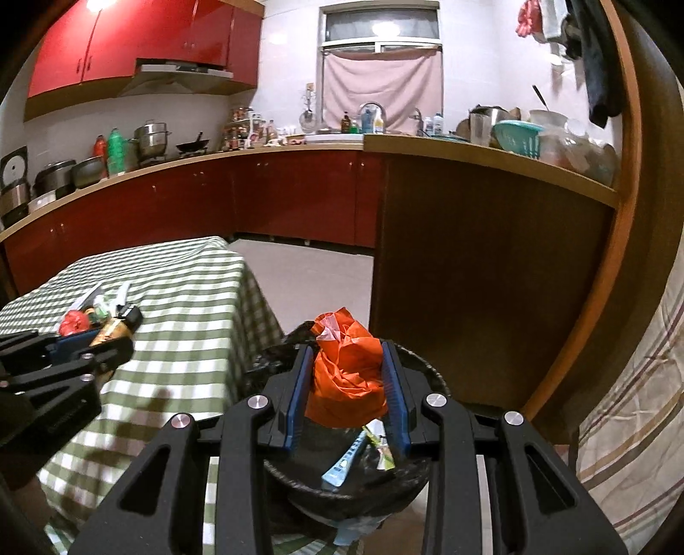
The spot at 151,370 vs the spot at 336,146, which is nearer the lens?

spot at 151,370

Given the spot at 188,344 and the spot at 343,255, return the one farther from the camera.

spot at 343,255

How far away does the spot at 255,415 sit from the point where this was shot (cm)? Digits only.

6.9

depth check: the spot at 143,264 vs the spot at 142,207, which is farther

spot at 142,207

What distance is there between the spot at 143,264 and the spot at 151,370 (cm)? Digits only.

33.9

